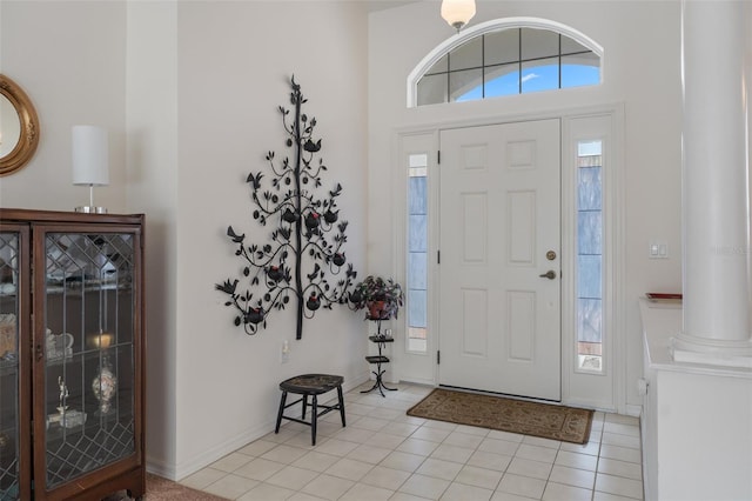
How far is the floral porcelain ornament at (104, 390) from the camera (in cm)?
230.3
